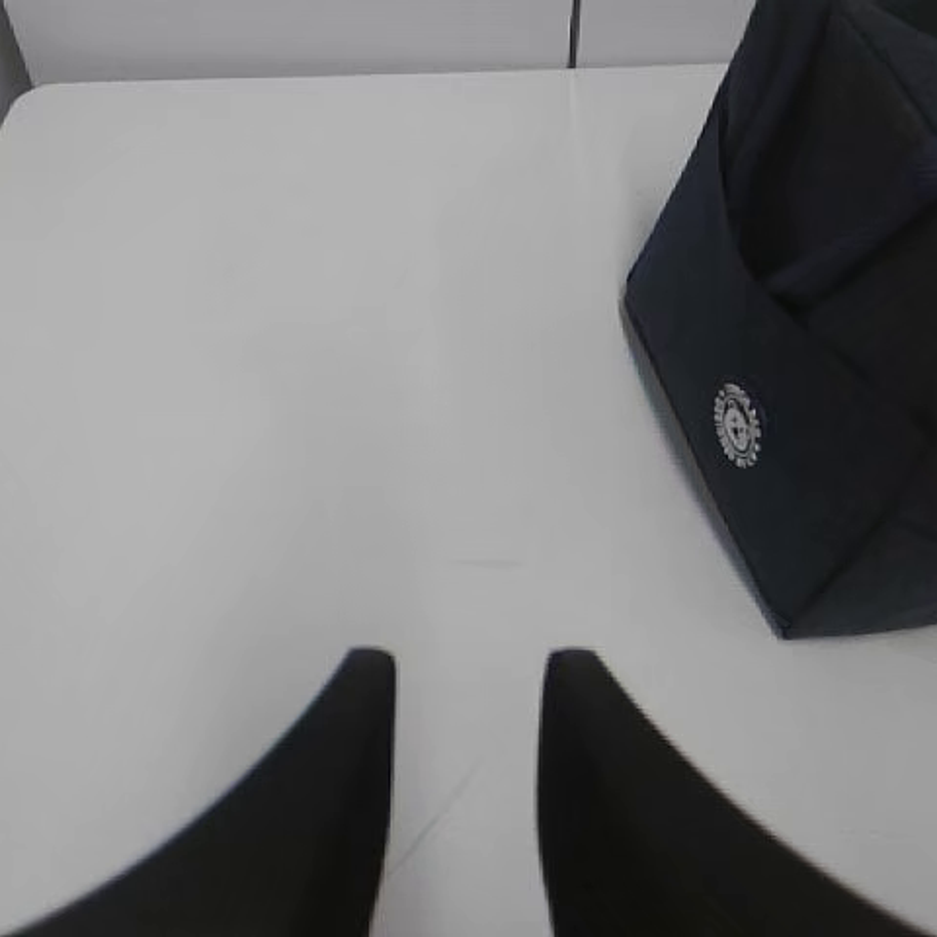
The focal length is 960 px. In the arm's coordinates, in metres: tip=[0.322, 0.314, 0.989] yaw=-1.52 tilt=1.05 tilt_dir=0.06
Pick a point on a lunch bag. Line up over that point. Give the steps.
Lunch bag: at (869, 313)
Where the gripper would land: below the image
Gap right in the image ~ 0.130 m
Gap up in the image ~ 0.181 m
Image right, in the arm's axes = (cos(yaw), sin(yaw)) = (cos(-1.52), sin(-1.52)) = (0.051, -0.999)
Image up, in the arm's axes = (-sin(yaw), cos(yaw)) = (0.999, 0.051)
Move = gap right * image right + gap up * image up = 0.130 * (0.051, -0.999) + 0.181 * (0.999, 0.051) = (0.187, -0.121) m
Goal = tip + move = (0.322, 0.314) + (0.187, -0.121) = (0.509, 0.193) m
Length of the move = sqrt(0.187**2 + (-0.121)**2) = 0.223 m
Already lined up (within 0.02 m)? 0.223 >= 0.02, so no
